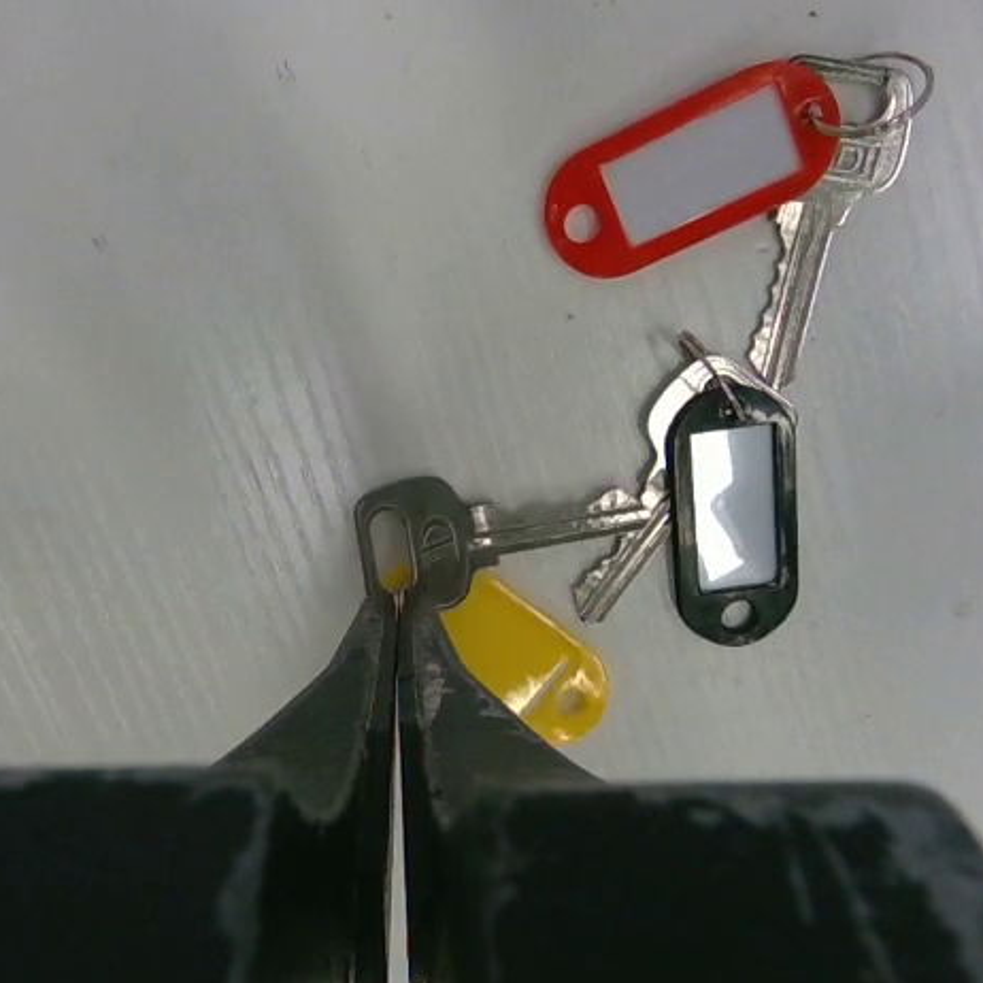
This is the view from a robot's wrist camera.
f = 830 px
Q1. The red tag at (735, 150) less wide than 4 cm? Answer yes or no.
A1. yes

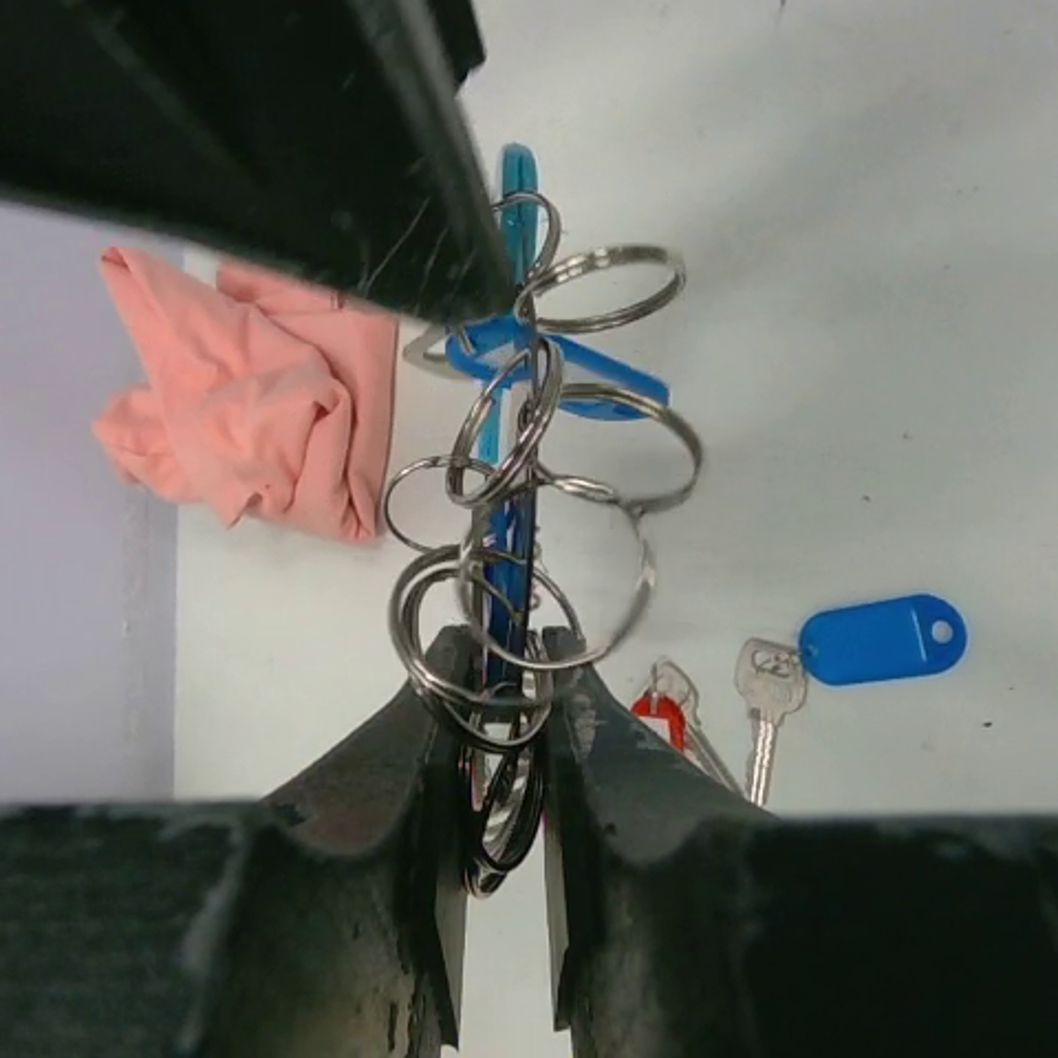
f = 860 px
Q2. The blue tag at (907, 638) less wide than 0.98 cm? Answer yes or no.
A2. no

